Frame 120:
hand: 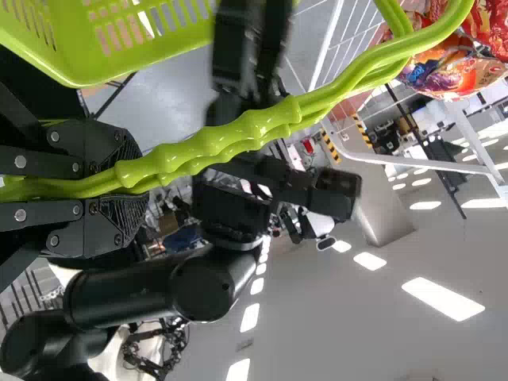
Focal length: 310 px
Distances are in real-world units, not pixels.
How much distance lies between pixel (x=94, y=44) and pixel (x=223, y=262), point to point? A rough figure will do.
About 270 mm apart.
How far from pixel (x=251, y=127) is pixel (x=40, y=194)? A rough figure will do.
Best guess: 96 mm.
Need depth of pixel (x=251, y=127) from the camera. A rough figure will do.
Maybe 143 mm.
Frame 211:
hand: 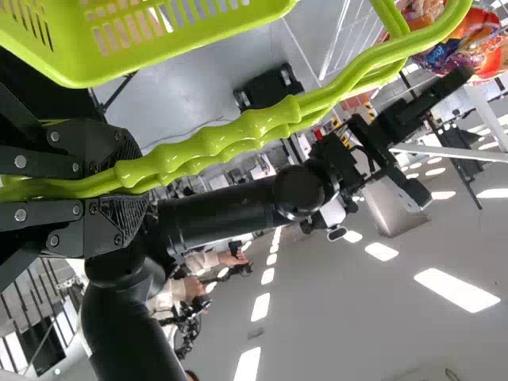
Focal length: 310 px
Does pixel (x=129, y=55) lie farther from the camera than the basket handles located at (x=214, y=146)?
Yes.
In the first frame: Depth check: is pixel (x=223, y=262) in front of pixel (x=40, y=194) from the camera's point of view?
No.
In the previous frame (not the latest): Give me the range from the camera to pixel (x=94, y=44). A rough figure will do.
Maybe 313 mm.
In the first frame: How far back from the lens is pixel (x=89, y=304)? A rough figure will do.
Roughly 387 mm.
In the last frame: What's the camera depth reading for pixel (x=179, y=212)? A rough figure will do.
409 mm.
